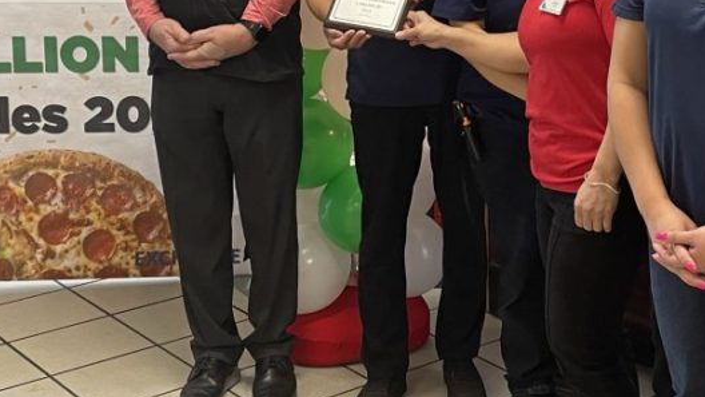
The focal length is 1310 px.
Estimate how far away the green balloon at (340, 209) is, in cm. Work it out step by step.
Edge pixels: (346, 166), (346, 251)
Actual size ~ 24.1 cm
Size in pixels = 251 - 166 = 85 px
Distance = focal length * actual size / size in pixels = 1310 * 24.1 / 85 = 371.4 cm
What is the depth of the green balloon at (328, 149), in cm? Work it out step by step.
Edge pixels: (321, 99), (315, 188)
Actual size ~ 25.3 cm
Size in pixels = sqrt((321 - 315)**2 + (188 - 99)**2) = 89 px
Distance = focal length * actual size / size in pixels = 1310 * 25.3 / 89 = 372.4 cm
